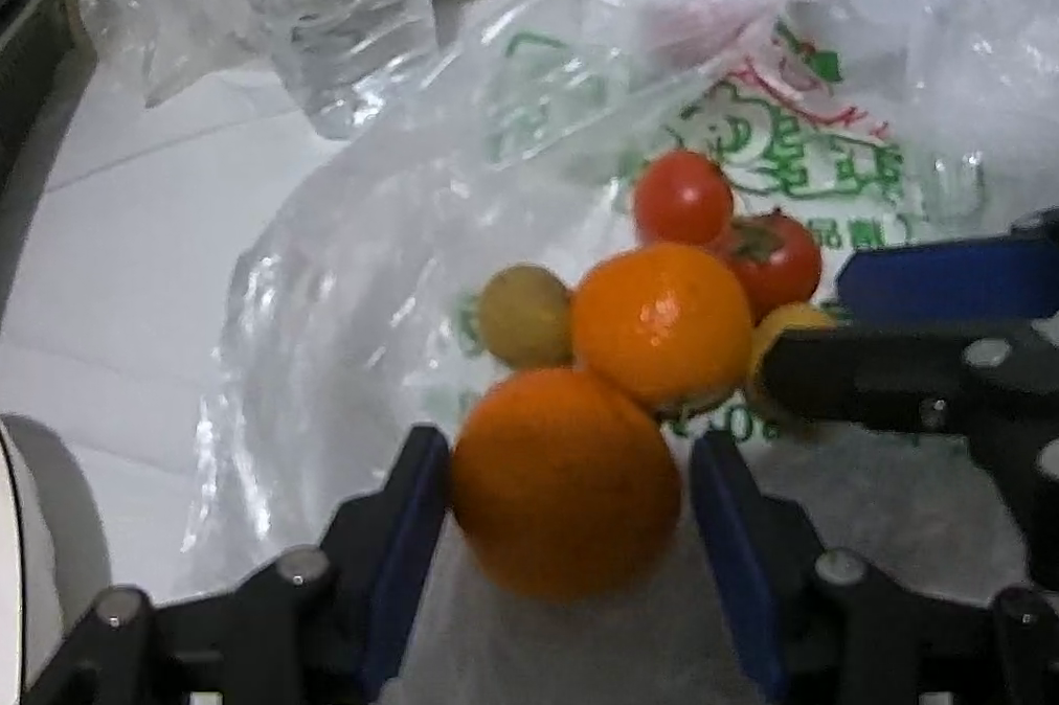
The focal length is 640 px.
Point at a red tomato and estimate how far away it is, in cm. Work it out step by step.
Position in the image: (682, 197)
Endpoints: (633, 198), (733, 198)
Span in pixels = 733 − 633 = 100 px
Physical span ≈ 2.7 cm
Depth = focal length × physical span ÷ span in pixels = 640 × 2.7 ÷ 100 = 17.3 cm
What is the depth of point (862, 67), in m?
0.186
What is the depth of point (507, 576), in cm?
10.1
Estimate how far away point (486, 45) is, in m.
0.182
